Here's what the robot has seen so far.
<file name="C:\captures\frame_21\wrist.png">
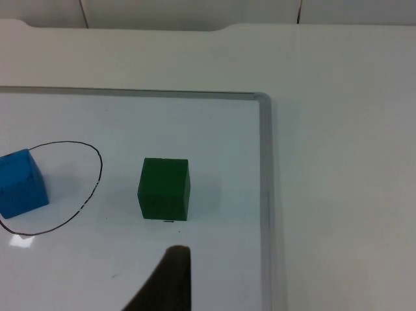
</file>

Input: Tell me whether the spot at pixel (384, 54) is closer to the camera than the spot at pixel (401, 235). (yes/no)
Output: No.
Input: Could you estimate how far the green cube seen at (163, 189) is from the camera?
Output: 398 mm.
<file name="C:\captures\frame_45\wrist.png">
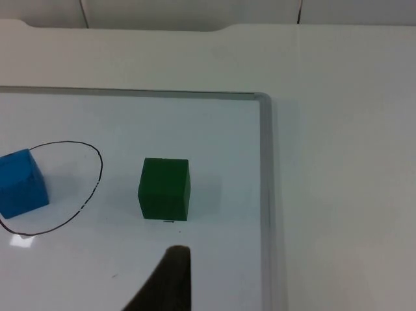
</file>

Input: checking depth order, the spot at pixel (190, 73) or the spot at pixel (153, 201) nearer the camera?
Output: The spot at pixel (153, 201).
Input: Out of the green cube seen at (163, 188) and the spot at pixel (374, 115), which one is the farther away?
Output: The spot at pixel (374, 115).
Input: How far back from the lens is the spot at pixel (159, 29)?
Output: 753 mm.
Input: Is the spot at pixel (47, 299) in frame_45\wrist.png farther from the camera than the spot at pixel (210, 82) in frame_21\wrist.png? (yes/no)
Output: No.
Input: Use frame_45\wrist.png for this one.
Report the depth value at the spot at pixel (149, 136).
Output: 522 mm.
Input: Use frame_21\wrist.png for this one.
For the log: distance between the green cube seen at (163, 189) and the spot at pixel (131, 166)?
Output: 106 mm.
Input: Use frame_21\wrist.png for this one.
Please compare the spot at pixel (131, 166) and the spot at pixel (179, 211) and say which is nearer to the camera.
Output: The spot at pixel (179, 211).
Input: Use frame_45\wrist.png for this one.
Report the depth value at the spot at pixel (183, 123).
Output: 536 mm.
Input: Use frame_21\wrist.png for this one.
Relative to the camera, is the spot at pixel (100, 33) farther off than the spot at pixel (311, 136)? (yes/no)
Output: Yes.
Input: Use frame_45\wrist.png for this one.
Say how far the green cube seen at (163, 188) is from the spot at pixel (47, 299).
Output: 152 mm.
